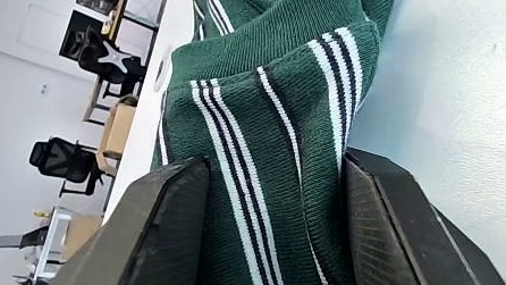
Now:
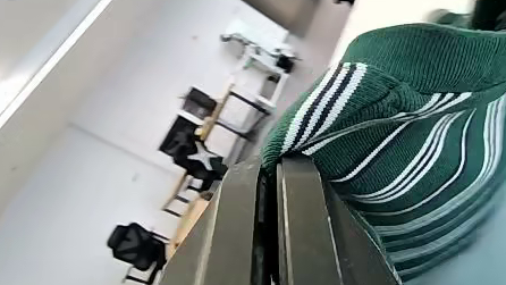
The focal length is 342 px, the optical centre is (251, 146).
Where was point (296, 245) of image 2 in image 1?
on the gripper
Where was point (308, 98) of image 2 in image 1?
moved
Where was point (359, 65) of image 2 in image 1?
moved
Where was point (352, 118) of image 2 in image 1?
moved
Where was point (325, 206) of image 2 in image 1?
on the gripper
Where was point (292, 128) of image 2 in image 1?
moved
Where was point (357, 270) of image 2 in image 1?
on the gripper
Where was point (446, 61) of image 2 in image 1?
moved
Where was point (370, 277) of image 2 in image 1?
on the gripper
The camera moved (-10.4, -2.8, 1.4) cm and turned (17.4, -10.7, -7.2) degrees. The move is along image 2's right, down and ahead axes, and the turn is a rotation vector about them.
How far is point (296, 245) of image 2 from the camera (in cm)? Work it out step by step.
In image 1: it moves with the camera, so can't triangulate
Depth by eye ≈ 6.1 cm
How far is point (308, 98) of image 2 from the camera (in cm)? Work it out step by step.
In image 1: it moved, so can't triangulate
Depth by eye ≈ 9.1 cm
